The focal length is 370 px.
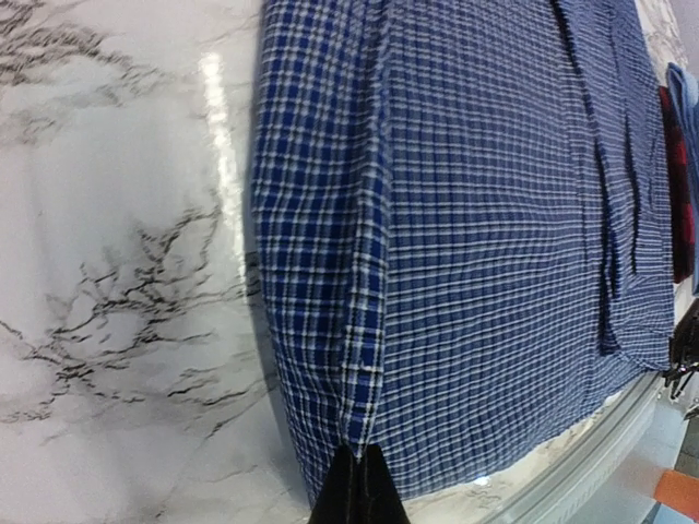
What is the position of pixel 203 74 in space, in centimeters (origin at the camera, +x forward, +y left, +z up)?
(11.1, 5.4, 6.9)

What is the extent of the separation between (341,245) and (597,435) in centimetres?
32.2

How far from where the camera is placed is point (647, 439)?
0.365m

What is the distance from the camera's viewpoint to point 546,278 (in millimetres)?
193

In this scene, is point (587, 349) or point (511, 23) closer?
point (511, 23)

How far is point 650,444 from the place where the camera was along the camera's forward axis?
15.07 inches

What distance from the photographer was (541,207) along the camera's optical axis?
184mm

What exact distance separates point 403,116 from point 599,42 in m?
0.206

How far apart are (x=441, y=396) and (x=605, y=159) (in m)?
0.189

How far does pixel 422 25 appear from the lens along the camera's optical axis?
5.63 inches

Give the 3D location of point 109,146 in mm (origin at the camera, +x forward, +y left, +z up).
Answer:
(100, 83, 41)

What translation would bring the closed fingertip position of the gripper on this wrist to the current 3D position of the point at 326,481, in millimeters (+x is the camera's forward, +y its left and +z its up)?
(-21, 8, 7)

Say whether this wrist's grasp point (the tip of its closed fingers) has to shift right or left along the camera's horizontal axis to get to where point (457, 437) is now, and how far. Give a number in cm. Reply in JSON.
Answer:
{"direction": "right", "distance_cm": 5.1}

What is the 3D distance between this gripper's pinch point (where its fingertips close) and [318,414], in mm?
32

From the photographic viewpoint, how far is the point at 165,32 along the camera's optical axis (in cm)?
10.2

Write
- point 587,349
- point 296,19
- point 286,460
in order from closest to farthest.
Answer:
1. point 296,19
2. point 286,460
3. point 587,349

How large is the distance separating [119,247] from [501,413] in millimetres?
202

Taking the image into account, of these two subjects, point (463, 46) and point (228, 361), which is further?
point (463, 46)

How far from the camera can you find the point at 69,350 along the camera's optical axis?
100 mm

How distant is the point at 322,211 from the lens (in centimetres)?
12.6

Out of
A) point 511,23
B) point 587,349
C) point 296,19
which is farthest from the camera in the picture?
point 587,349

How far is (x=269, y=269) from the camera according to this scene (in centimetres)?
12.3

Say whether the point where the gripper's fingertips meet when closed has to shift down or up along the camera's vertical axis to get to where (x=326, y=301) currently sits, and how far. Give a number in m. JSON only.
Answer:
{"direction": "up", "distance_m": 0.042}

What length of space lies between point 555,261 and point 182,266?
0.628ft

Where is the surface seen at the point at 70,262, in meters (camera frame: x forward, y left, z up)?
(0.098, 0.096, 0.002)

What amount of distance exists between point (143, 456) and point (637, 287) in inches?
13.45

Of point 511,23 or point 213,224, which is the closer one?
point 213,224
